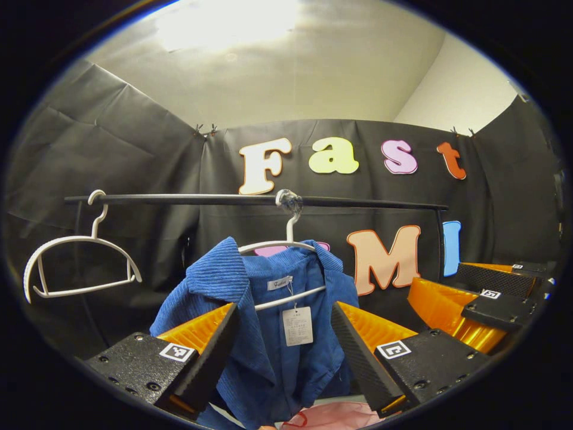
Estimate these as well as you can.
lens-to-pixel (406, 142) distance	33.4 inches
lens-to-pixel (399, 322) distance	25.3 inches
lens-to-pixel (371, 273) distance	27.3 inches
